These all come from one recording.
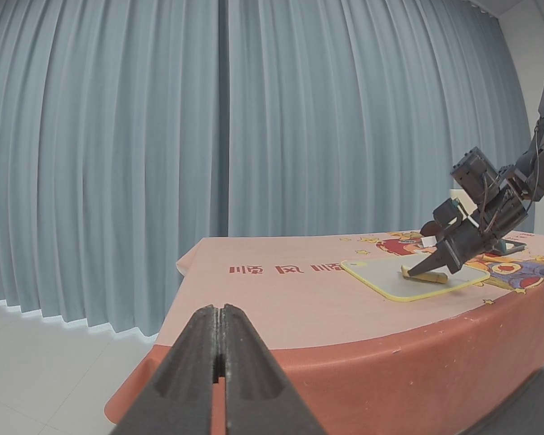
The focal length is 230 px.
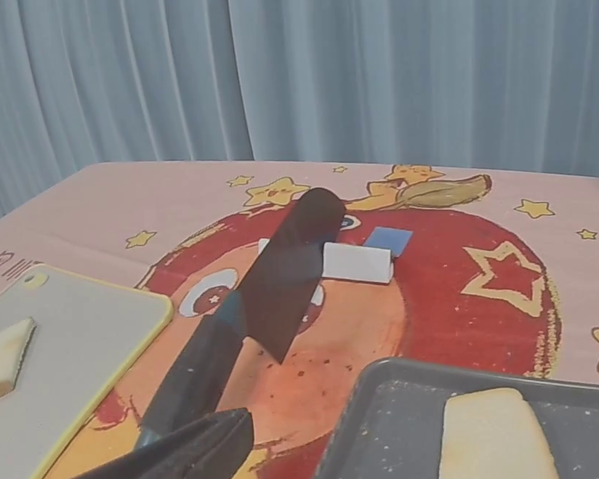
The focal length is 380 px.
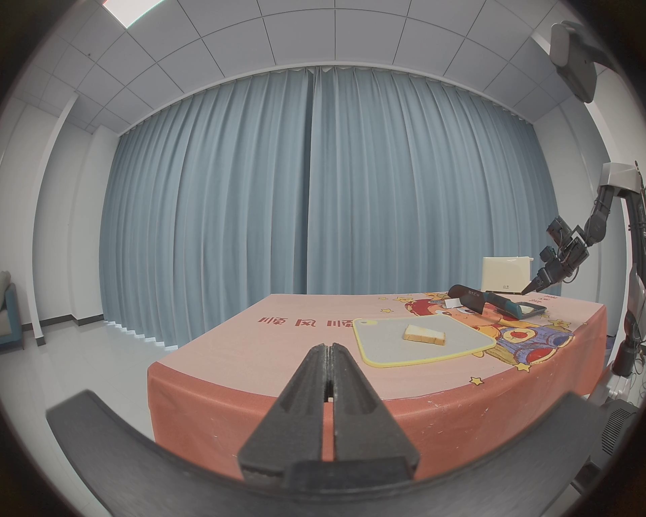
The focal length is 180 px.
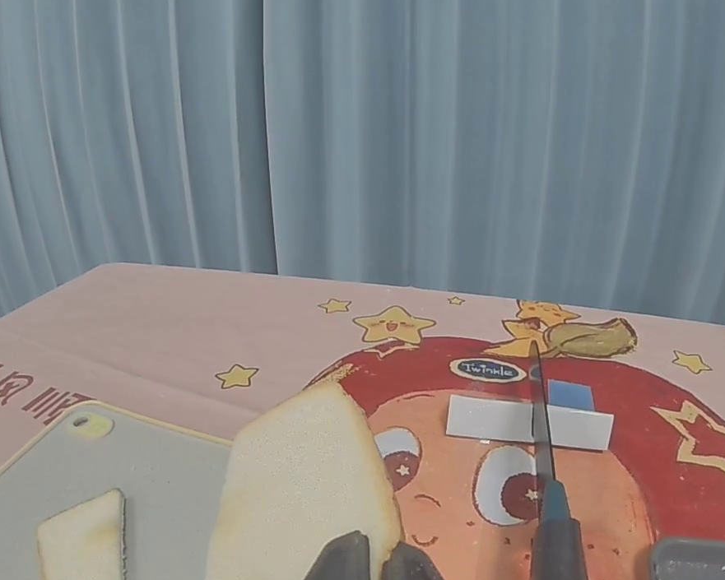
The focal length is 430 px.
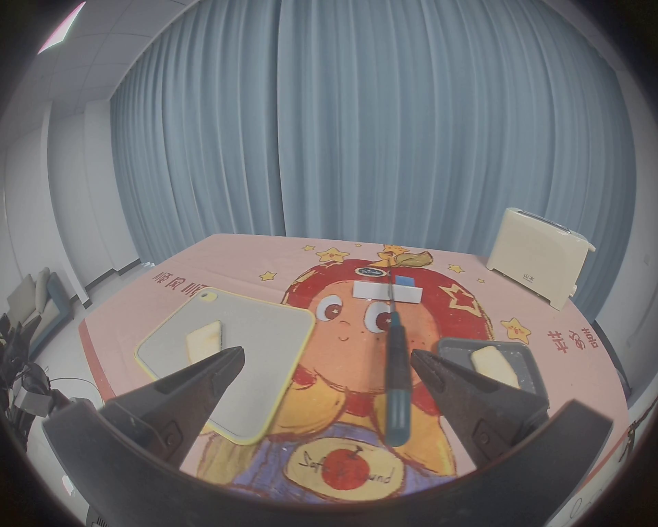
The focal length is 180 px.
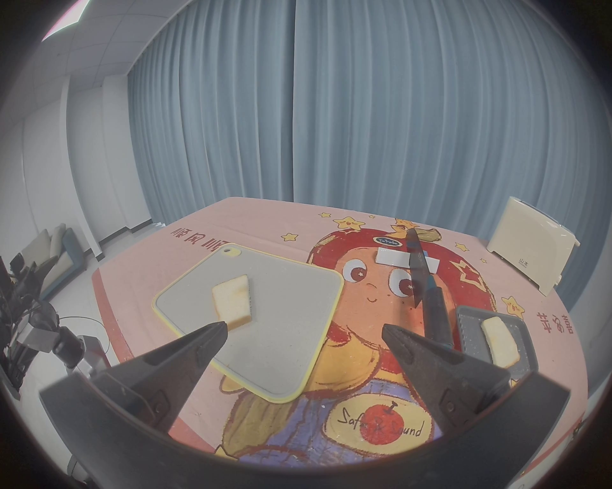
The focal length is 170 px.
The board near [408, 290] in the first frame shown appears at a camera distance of 0.354 metres.
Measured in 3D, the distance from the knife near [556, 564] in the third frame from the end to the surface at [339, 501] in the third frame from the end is 0.103 metres.
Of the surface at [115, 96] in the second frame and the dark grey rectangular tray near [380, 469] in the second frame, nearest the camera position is the dark grey rectangular tray near [380, 469] in the second frame.
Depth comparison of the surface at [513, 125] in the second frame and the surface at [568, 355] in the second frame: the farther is the surface at [513, 125] in the second frame.
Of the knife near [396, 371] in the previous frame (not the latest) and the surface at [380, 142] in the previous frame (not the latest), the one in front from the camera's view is the knife near [396, 371] in the previous frame (not the latest).
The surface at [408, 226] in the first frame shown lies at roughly 1.501 metres from the camera.
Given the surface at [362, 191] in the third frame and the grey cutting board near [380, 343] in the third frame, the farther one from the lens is the surface at [362, 191] in the third frame.
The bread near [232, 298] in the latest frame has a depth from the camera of 0.199 metres.
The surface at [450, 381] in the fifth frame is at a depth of 0.060 metres.
